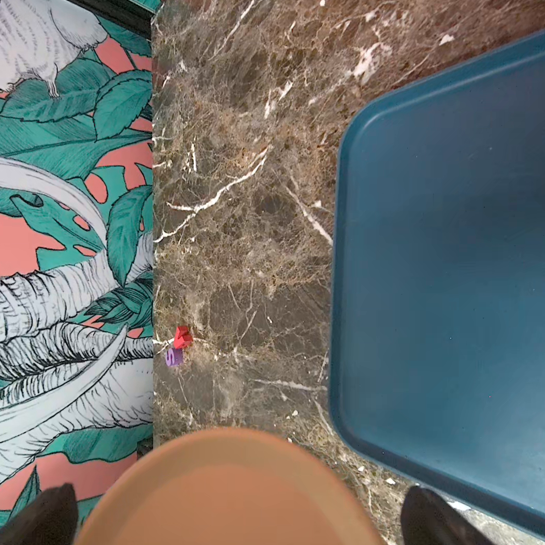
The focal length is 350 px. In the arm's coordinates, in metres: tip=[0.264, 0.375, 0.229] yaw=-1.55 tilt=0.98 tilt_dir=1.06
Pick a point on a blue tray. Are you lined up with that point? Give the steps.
Blue tray: pixel (535, 342)
Going straight down, the gripper lands at: (496, 380)
Offset right in the image ≈ 0.019 m
Offset up in the image ≈ 0.025 m
Image right, in the arm's axes = (cos(yaw), sin(yaw)) = (cos(-1.55), sin(-1.55)) = (0.021, -1.000)
Image up, in the arm's axes = (-sin(yaw), cos(yaw)) = (1.000, 0.021)
Move = offset right · image right + offset up · image up = 0.019 · (0.021, -1.000) + 0.025 · (1.000, 0.021) = (0.025, -0.018) m
Goal = tip + move = (0.264, 0.375) + (0.025, -0.018) = (0.289, 0.357) m
Length of the move = √(0.025² + (-0.018)²) = 0.031 m
Lined up (within 0.02 m)? 0.031 ≥ 0.02, so no
